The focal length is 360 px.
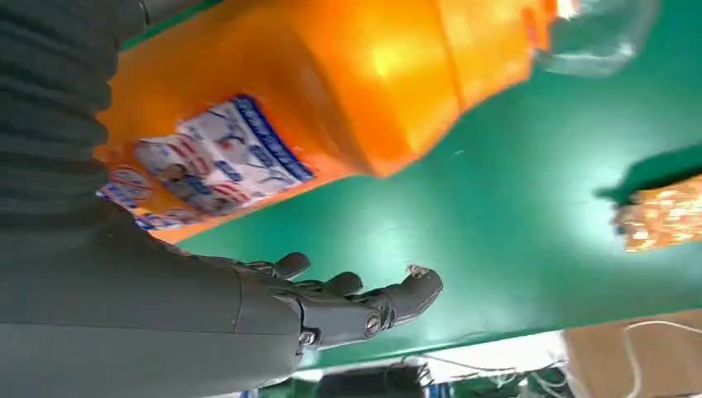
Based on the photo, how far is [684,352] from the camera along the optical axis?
56.1cm

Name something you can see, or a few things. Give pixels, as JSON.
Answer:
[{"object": "bottle", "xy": [331, 92]}]

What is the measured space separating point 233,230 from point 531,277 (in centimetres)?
33.2

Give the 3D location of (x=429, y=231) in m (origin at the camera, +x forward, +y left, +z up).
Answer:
(0.297, -0.065, -0.025)

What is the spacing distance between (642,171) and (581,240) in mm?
105

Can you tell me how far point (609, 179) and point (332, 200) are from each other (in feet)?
0.662

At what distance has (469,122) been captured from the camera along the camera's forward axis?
201 millimetres

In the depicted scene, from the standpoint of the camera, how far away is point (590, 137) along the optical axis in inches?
8.61

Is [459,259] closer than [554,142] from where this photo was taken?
No

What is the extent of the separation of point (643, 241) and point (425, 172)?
0.767 feet

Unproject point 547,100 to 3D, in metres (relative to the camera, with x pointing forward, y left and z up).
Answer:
(0.192, -0.106, 0.054)

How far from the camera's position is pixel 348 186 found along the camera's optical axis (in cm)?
24.0

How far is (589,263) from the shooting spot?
1.269 ft

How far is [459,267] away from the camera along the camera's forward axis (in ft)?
1.200

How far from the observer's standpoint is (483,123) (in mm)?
203

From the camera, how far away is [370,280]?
0.370m

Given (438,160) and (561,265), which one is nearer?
(438,160)

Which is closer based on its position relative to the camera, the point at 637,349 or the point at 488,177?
the point at 488,177
